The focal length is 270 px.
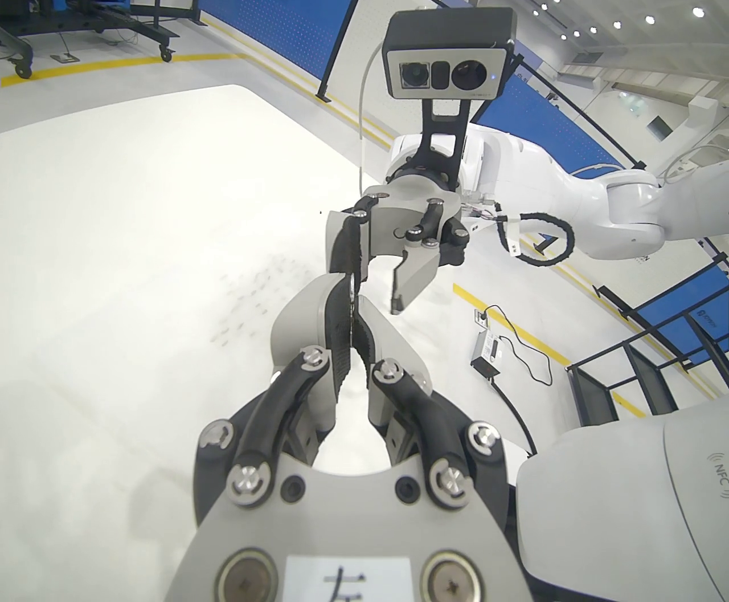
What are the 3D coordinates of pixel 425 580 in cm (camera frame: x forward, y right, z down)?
(4.8, 1.3, 5.2)

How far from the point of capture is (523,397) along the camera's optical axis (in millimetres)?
1536

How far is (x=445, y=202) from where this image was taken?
0.19 m

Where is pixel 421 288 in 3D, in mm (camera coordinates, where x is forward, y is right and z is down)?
(156, 38, -7)

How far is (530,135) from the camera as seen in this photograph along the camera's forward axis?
231.5 centimetres

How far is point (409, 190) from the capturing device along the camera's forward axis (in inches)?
7.93

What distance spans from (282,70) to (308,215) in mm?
3125

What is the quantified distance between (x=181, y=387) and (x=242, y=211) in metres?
0.23

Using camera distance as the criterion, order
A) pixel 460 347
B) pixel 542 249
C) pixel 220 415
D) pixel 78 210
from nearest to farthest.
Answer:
pixel 220 415, pixel 78 210, pixel 460 347, pixel 542 249

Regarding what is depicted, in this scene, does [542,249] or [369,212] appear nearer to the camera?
[369,212]

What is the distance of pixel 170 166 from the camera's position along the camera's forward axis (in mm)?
331

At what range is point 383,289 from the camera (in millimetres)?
392

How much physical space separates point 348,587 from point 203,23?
395.3 cm

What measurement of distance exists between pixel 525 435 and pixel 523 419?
0.289 ft

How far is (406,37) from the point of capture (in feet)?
0.43

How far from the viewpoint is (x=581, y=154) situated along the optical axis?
2274 millimetres

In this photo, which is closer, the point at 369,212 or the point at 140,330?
the point at 369,212

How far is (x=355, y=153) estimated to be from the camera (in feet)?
7.46

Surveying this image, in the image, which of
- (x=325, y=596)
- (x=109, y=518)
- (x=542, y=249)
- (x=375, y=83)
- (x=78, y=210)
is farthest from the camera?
(x=542, y=249)

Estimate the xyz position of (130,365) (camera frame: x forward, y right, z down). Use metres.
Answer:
(0.201, -0.172, 0.049)

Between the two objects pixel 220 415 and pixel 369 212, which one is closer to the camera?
pixel 369 212

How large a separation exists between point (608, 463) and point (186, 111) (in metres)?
0.73

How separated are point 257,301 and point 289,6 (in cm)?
325.0
